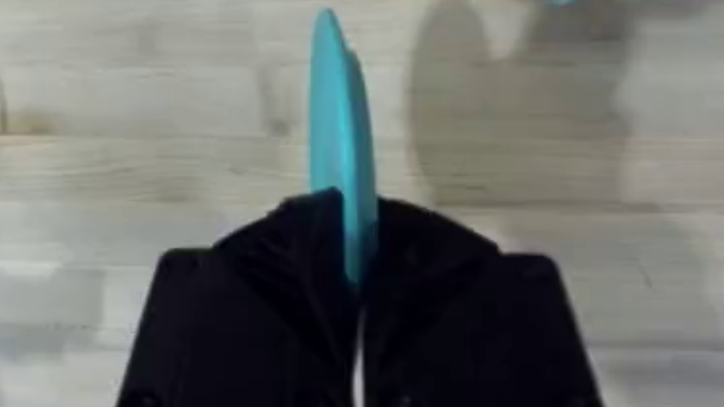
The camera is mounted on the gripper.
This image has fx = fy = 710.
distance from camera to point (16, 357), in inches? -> 20.7 inches or so.
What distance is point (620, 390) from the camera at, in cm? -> It's 46.9 centimeters away.
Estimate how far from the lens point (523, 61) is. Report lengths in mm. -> Looks like 433 millimeters.
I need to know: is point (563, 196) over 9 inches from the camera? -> Yes
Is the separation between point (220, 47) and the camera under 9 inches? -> No
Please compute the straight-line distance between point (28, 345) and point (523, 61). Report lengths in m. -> Close to 0.403 meters.
